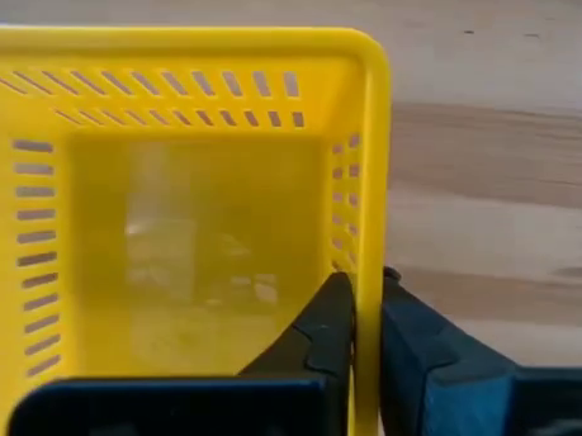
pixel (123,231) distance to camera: 15.0 centimetres
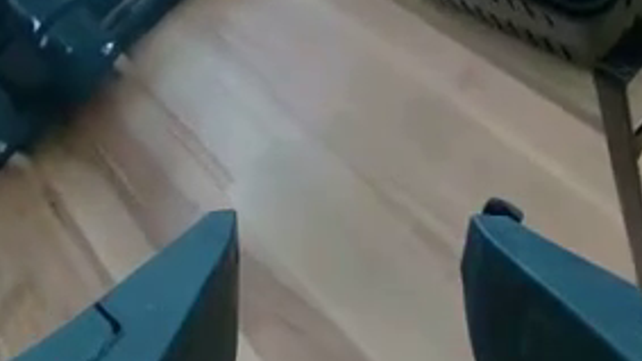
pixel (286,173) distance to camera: 46.3 centimetres
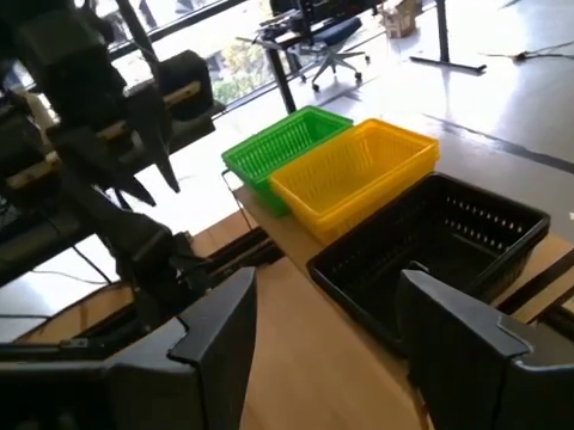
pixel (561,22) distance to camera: 322.2 centimetres
